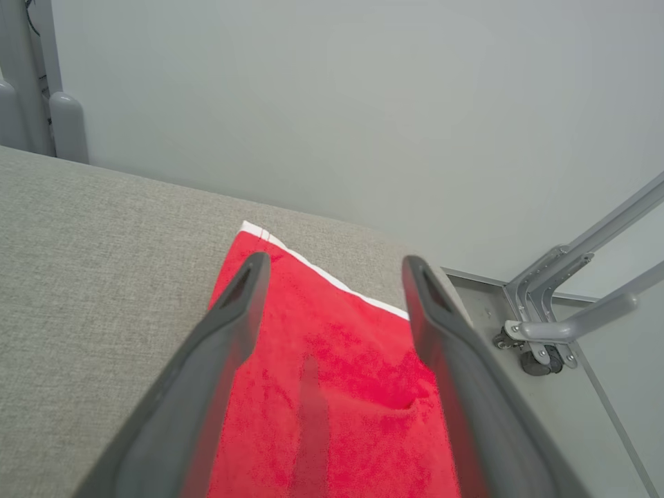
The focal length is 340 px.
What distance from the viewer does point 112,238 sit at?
0.21 metres

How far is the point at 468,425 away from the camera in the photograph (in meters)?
0.06

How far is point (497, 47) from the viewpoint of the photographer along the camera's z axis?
0.45 metres

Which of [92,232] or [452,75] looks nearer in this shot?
[92,232]

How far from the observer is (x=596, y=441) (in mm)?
719

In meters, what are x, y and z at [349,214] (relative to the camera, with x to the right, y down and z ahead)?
(0.034, -0.068, 0.656)

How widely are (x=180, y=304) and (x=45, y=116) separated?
464 mm

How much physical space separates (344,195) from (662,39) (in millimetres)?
526

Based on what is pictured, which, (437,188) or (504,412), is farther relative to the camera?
(437,188)

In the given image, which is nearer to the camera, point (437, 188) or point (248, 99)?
point (248, 99)

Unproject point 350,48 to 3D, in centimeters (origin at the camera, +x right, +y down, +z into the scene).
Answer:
(2.4, -26.3, 43.5)

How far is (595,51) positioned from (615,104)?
0.12 metres

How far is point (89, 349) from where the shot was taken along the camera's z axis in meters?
0.16

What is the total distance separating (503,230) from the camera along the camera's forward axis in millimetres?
754

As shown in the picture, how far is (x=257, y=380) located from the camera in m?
0.18

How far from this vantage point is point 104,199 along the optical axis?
0.23m

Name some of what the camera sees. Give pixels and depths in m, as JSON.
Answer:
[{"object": "castor", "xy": [535, 364], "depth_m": 0.810}, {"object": "garment", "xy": [341, 386], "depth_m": 0.199}]

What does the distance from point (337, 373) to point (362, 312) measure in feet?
0.16
